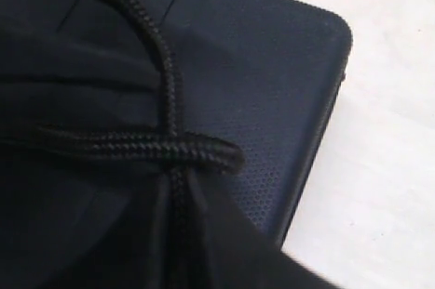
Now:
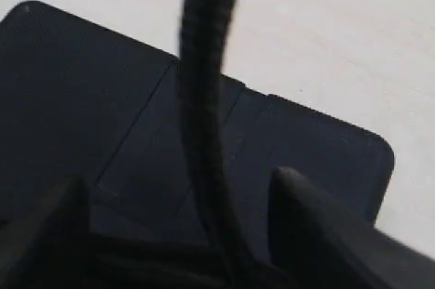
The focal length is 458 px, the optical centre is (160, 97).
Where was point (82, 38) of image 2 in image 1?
out of view
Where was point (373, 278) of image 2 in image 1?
on the gripper
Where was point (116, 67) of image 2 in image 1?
out of view
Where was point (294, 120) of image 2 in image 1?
[246, 1]
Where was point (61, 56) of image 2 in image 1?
out of view
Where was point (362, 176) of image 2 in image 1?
[317, 55]
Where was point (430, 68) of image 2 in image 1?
out of view
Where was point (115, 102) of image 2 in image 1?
out of view
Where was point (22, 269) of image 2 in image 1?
on the gripper
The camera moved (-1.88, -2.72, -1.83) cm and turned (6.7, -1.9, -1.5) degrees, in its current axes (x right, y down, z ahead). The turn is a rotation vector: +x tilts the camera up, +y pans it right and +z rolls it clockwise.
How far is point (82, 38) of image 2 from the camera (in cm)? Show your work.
Same point in image 1: out of view, so can't triangulate
Depth ≈ 24.2 cm
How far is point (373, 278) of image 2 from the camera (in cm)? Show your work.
Same point in image 1: it moves with the camera, so can't triangulate
Depth ≈ 7.0 cm
